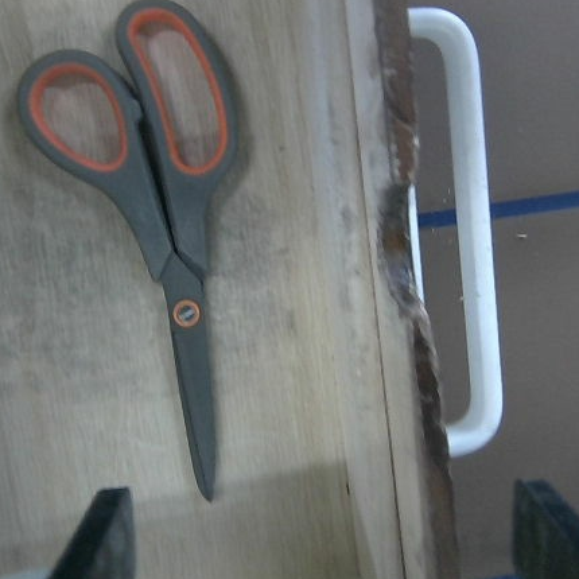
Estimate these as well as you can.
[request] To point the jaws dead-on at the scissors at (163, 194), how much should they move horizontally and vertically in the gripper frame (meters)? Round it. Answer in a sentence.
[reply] To line the gripper up with the scissors at (163, 194) in its own frame, it should move 0.06 m left and 0.08 m up.
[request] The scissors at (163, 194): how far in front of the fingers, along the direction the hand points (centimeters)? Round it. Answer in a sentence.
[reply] For the fingertips to be even with the scissors at (163, 194), the arm must advance 9 cm.
